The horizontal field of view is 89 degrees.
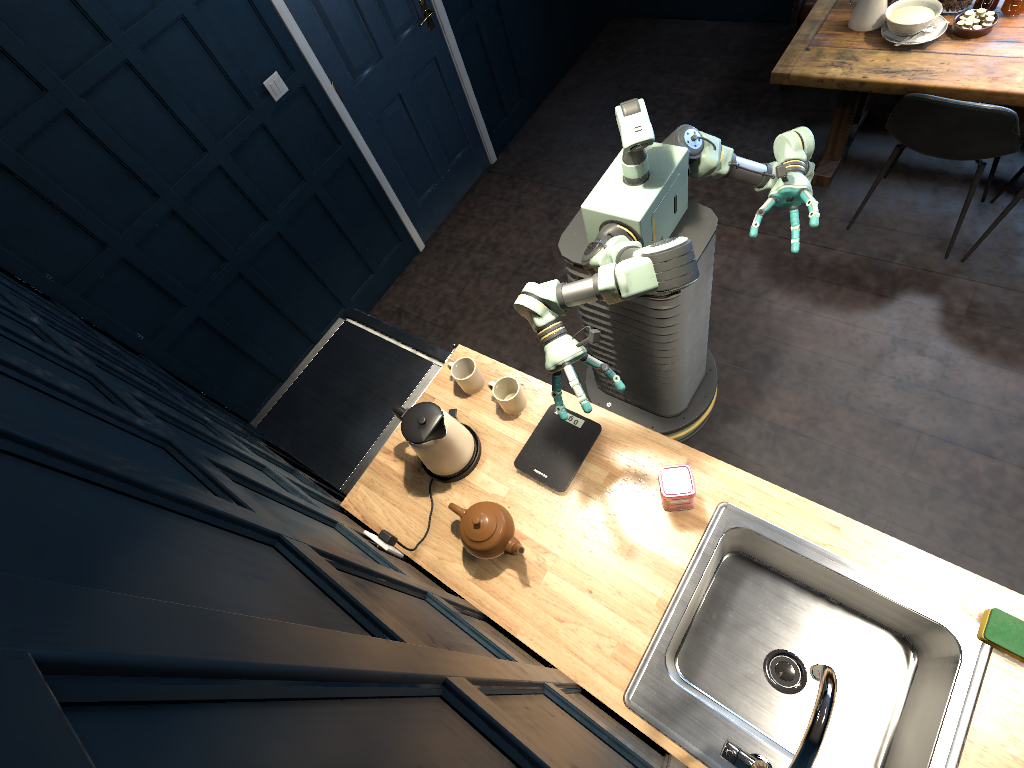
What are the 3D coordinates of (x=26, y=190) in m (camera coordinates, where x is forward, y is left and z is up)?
(1.788, 1.664, 0.663)

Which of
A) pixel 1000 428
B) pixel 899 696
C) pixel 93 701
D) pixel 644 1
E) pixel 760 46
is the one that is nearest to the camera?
pixel 93 701

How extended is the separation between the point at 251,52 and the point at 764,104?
2834mm

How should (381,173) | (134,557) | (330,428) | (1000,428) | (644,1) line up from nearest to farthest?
1. (134,557)
2. (330,428)
3. (1000,428)
4. (381,173)
5. (644,1)

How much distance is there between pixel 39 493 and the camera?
356 mm

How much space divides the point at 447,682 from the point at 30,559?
1.188 ft

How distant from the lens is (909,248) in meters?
2.449

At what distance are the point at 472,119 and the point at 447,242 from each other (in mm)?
796

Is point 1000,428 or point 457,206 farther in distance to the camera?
point 457,206

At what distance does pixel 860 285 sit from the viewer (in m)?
2.425

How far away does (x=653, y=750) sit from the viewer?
108.4 cm

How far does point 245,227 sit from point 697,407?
7.150ft

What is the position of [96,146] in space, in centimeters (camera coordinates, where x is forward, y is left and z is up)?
(189.4, 150.9, 86.2)

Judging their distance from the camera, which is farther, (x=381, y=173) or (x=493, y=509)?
(x=381, y=173)

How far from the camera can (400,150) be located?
2975mm

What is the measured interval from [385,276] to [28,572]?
310.7cm

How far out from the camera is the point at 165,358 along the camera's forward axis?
235.1cm

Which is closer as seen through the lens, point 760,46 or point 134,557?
point 134,557

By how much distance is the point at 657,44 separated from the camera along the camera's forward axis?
12.433 feet

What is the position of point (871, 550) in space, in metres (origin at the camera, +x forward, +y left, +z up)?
(1.124, -0.775, -0.359)

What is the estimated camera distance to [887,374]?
2193 mm

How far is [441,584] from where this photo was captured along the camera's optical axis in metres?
1.398

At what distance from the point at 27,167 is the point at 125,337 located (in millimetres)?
687
